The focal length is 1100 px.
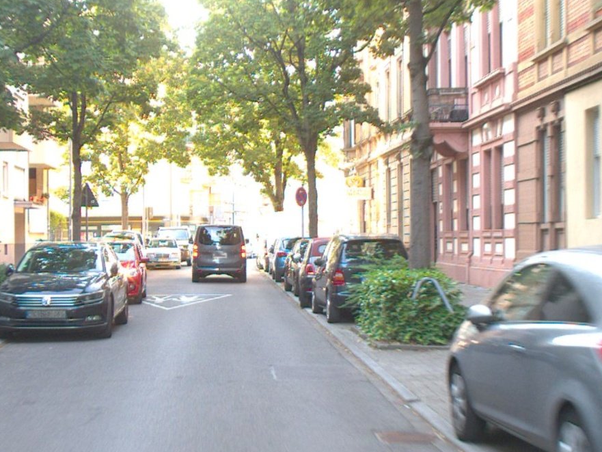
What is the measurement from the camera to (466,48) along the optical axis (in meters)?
31.4

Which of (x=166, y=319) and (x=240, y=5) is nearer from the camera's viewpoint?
(x=166, y=319)

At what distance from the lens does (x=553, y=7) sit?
2286 cm

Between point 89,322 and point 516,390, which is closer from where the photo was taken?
point 516,390

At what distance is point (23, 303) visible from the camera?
54.9 ft

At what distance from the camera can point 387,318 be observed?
16.1 metres

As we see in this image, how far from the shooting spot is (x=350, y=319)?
2148 cm

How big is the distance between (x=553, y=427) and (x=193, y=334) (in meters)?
11.9

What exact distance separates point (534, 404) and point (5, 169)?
3745cm

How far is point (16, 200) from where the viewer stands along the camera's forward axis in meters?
43.7

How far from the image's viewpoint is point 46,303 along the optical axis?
54.7 ft

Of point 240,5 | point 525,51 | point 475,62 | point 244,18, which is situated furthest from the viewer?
point 240,5

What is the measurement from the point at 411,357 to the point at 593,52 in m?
8.16

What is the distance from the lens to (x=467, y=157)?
3027cm

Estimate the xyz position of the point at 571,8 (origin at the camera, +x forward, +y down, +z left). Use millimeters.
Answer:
(21660, -4001, -5214)

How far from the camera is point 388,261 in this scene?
723 inches

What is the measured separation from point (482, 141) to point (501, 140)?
1.72 m

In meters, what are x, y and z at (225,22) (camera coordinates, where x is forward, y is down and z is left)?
(34.35, -6.03, 2.37)

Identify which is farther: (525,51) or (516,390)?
(525,51)

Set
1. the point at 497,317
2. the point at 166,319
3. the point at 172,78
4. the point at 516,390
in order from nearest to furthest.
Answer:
the point at 516,390, the point at 497,317, the point at 166,319, the point at 172,78

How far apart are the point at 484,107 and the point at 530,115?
381 centimetres

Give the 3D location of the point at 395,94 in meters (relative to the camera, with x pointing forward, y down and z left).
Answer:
(42.08, -4.73, -3.58)

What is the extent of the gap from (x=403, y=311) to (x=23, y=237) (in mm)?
32826
